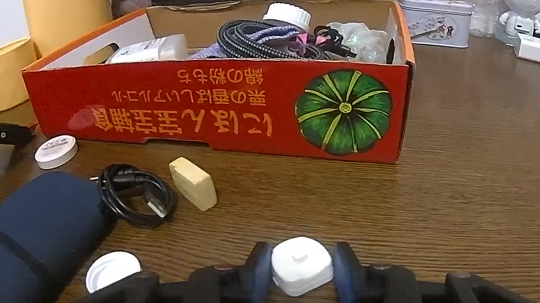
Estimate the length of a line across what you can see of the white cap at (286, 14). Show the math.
Physical span ≈ 3.6 cm
Edge pixels: (267, 9), (310, 21)
Span in pixels = sqrt((310 - 267)^2 + (21 - 9)^2) = 45 px
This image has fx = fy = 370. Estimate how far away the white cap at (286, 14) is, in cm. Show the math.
Depth = focal length * physical span / span in pixels = 370 * 3.6 / 45 = 29.6 cm
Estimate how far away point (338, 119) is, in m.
0.220
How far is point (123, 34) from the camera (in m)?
0.384
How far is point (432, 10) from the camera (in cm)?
44.1
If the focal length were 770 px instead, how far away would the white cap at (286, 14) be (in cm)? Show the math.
Depth = focal length * physical span / span in pixels = 770 * 3.6 / 45 = 61.6 cm
